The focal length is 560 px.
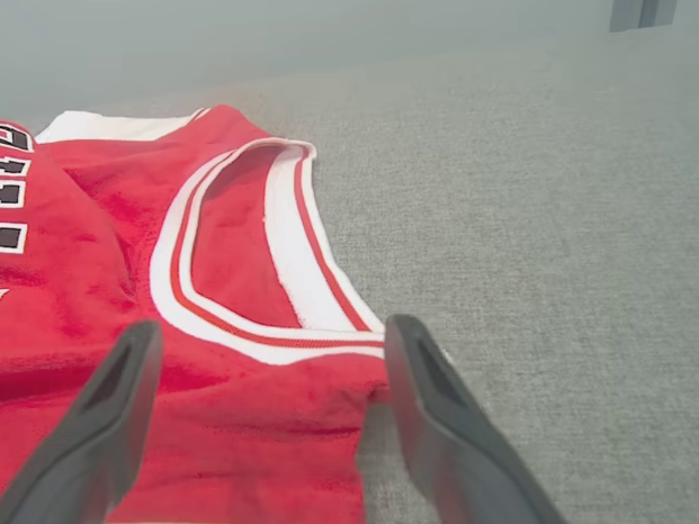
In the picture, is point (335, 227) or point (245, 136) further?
point (245, 136)

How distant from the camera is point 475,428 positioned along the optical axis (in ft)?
0.260

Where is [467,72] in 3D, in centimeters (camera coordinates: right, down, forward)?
(6.4, -10.5, 32.4)

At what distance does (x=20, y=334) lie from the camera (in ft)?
0.525

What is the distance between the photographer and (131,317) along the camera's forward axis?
17.5 centimetres

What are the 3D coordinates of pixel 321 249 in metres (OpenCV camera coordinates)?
(-0.011, -0.005, 0.205)

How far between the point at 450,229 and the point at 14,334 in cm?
15.3

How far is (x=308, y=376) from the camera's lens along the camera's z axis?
0.474 ft

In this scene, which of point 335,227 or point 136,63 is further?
point 136,63

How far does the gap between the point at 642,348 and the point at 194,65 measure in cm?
60.2

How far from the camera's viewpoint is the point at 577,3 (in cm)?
59.8

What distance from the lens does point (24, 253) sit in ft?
0.602

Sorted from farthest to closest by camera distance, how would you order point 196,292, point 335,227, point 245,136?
1. point 245,136
2. point 335,227
3. point 196,292

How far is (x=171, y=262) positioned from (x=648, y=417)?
154 mm

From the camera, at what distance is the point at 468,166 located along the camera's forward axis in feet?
0.787

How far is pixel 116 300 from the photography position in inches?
7.05

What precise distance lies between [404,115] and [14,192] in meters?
0.185
